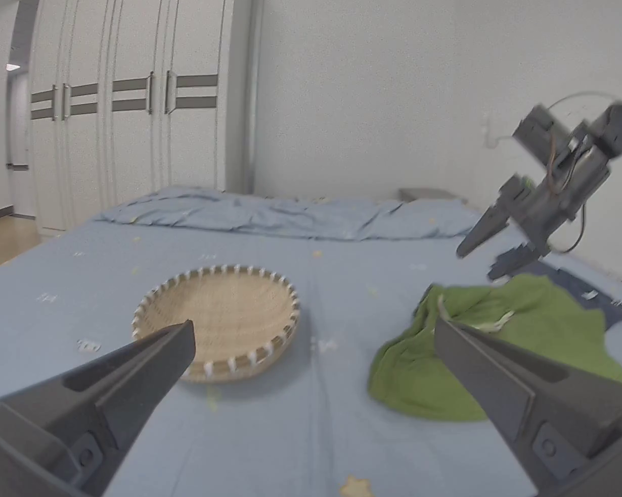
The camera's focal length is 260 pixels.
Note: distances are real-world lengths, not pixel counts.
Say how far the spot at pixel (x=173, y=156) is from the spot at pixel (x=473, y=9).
Approximately 88.5in.
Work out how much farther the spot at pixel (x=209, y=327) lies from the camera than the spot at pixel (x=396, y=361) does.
My estimate is 3.3in.
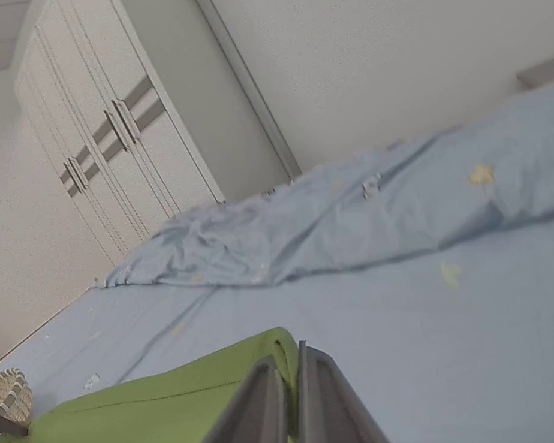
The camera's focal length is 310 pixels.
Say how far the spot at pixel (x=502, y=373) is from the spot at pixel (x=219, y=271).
Approximately 20.5in.
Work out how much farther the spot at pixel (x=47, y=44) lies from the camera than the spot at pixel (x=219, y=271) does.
My estimate is 30.7in.
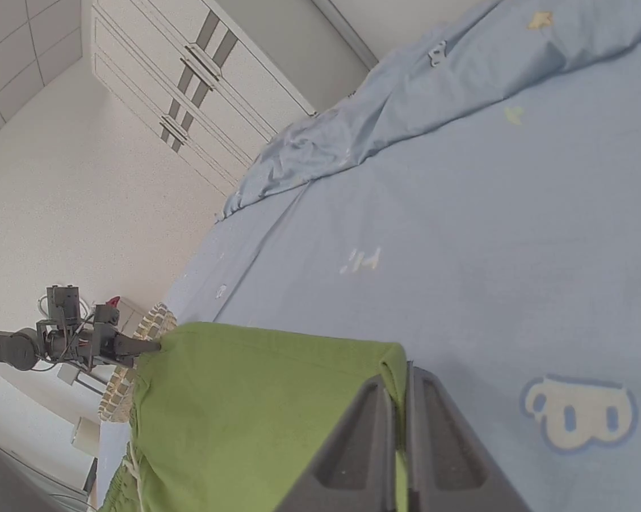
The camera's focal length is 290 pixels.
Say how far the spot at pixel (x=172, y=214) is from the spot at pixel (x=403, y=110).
Approximately 116.5in.
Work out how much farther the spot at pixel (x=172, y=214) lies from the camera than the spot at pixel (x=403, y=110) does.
My estimate is 97.4in.
